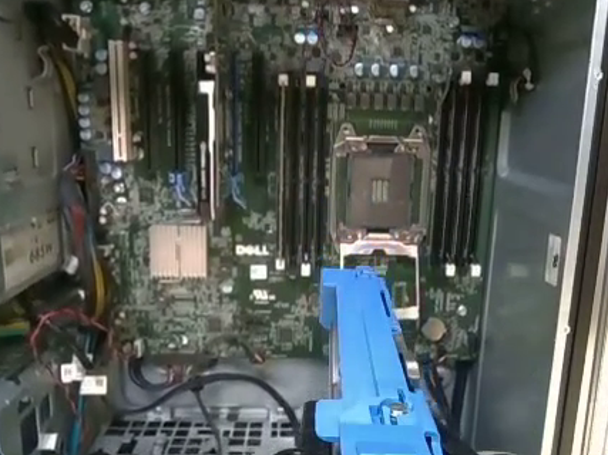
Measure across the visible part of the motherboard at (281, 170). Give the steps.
True size ~ 31.1 cm
Edge pixels: (97, 176), (490, 165)
Size in pixels = sqrt((490 - 97)**2 + (176 - 165)**2) = 393 px
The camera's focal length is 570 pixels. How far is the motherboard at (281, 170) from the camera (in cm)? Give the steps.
Depth = focal length * true size / size in pixels = 570 * 31.1 / 393 = 45.1 cm
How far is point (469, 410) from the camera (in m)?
0.51
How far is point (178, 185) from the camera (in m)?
0.43
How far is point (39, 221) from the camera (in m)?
0.39
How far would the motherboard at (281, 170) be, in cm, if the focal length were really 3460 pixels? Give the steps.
Depth = focal length * true size / size in pixels = 3460 * 31.1 / 393 = 273.8 cm
